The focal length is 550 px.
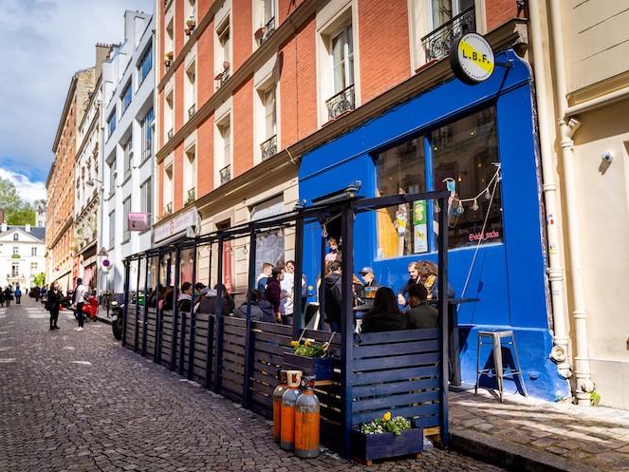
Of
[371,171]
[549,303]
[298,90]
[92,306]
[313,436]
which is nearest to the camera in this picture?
[313,436]

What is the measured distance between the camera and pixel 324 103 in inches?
465

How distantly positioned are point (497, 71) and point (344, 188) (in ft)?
13.3

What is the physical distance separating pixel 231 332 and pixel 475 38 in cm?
499

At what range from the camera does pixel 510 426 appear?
535 cm

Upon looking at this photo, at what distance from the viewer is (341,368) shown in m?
4.91

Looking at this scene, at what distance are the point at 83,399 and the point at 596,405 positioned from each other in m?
6.30

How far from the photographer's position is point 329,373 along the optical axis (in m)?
5.05

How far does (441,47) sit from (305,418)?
248 inches

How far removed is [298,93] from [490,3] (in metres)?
5.80

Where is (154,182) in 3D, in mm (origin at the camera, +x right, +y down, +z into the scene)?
(-7216, -2391, 24781)

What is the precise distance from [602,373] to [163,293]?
7.99 metres

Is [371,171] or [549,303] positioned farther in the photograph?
[371,171]

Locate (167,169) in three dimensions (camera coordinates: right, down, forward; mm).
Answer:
(-6228, -2812, 23327)

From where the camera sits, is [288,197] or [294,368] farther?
[288,197]

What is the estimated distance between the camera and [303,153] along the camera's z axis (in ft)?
40.7

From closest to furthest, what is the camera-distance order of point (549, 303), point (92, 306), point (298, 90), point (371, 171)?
point (549, 303) < point (371, 171) < point (298, 90) < point (92, 306)

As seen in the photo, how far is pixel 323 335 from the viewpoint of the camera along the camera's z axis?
545 cm

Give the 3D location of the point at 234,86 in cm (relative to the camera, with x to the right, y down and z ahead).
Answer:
(-235, -439, 1628)

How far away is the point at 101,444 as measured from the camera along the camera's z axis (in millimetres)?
5219

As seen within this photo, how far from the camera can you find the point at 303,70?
12615 mm

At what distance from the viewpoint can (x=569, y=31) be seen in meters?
6.76

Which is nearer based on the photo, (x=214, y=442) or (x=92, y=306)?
(x=214, y=442)
